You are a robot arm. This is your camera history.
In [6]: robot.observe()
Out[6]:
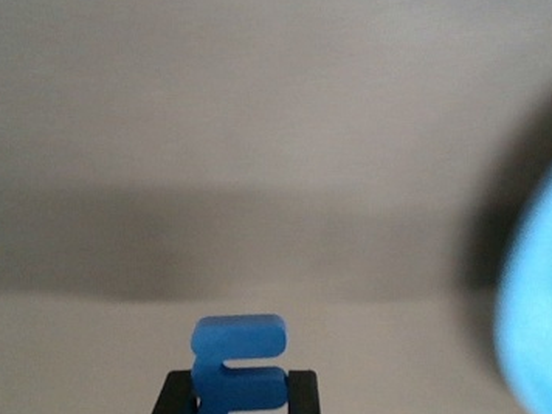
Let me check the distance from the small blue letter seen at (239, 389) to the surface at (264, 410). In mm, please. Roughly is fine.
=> Roughly 8 mm in a straight line.
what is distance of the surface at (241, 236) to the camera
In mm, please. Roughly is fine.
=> The surface at (241, 236) sits about 216 mm away.
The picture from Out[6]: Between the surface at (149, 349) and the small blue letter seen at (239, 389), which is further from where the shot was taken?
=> It would be the surface at (149, 349).
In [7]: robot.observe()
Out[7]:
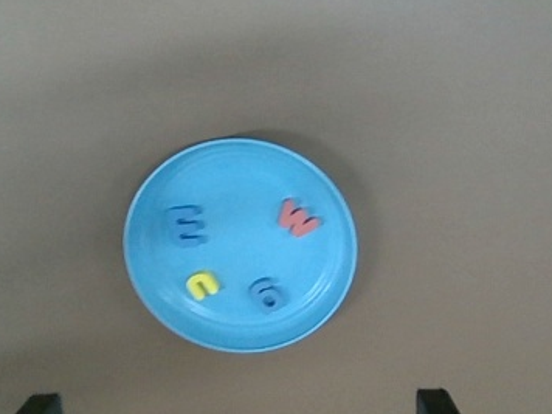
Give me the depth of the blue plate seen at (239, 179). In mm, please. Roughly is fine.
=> Depth: 511 mm.
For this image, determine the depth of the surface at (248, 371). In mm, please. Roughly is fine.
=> Roughly 581 mm from the viewpoint.
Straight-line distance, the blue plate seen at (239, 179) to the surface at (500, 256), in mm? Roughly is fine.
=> They're about 239 mm apart.
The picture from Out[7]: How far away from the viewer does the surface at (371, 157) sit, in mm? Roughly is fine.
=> About 503 mm from the camera.
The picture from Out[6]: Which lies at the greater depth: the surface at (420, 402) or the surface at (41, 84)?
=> I think the surface at (420, 402).
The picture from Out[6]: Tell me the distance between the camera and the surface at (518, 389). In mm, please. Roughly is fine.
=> Around 227 mm.
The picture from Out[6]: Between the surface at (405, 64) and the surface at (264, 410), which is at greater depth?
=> It would be the surface at (405, 64).
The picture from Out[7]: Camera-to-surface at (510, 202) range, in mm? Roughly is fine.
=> That's 511 mm.
